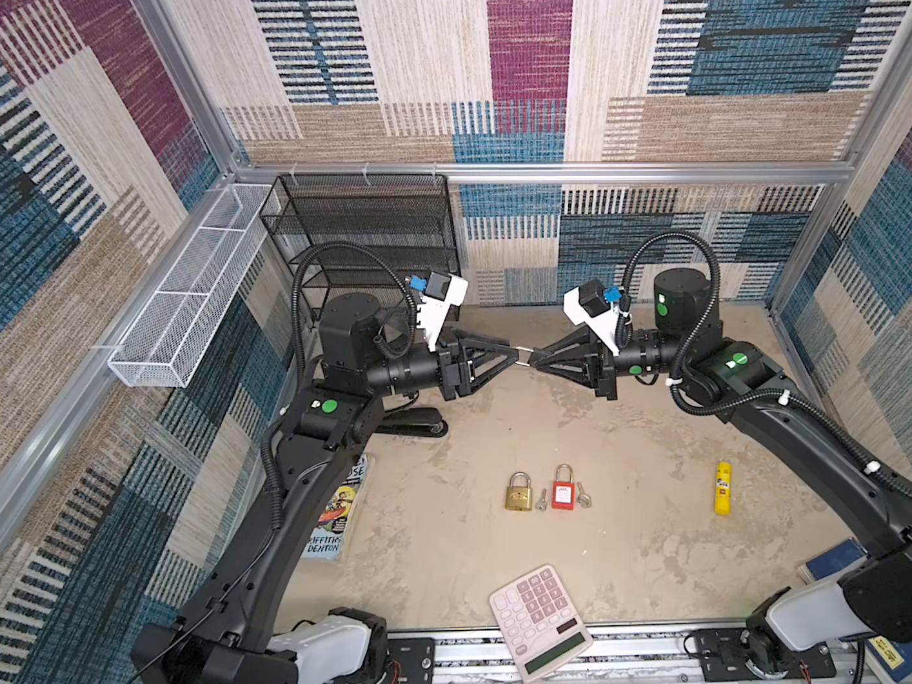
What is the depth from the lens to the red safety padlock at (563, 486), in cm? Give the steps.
Actual size ≈ 9.3 cm
Edges: (563, 462), (563, 510)
Size in pixels = 510 - 462 = 48 px
Focal length ≈ 490 px
Distance from the camera = focal length * actual size / size in pixels = 490 * 9.3 / 48 = 94.9 cm
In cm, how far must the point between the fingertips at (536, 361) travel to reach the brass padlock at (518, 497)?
36.3
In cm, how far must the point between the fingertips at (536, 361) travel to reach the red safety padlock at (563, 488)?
35.7
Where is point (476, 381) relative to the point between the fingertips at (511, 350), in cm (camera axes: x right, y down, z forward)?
-4.0, 3.8, -4.1
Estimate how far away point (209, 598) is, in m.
0.395
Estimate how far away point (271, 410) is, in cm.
109.6
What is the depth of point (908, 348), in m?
0.855
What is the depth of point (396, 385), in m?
0.568
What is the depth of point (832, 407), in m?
1.073
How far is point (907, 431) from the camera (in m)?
0.862
